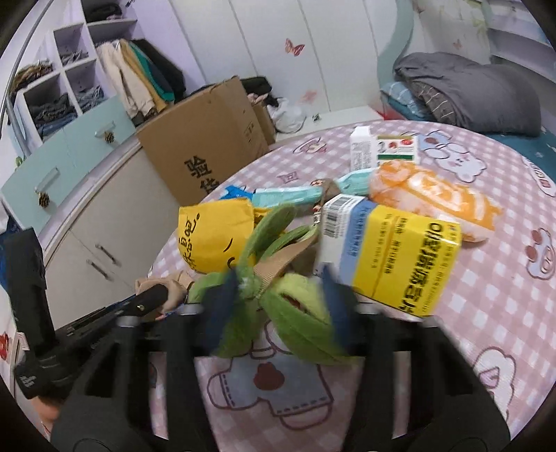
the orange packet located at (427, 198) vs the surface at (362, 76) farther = surface at (362, 76)
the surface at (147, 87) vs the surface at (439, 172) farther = surface at (147, 87)
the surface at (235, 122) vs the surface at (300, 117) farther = surface at (300, 117)
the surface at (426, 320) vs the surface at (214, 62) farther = surface at (214, 62)
